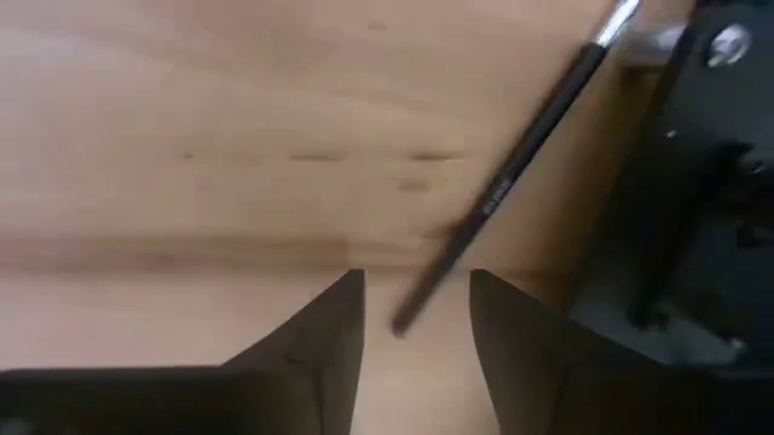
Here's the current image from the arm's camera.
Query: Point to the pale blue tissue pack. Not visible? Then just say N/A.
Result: N/A
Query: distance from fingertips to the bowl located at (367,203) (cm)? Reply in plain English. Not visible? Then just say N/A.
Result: N/A
